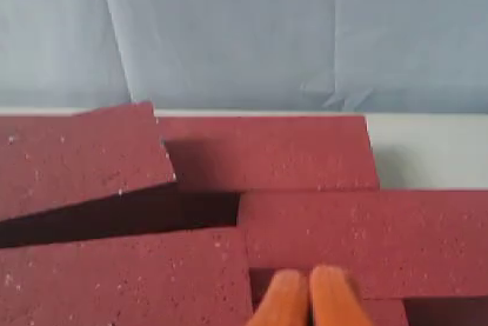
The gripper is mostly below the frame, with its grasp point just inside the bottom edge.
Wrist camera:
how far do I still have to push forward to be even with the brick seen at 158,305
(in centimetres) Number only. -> 19.9
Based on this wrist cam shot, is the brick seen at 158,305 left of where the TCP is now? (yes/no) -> Yes.
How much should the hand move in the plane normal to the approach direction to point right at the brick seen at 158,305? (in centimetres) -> left: 9.2, then down: 13.5
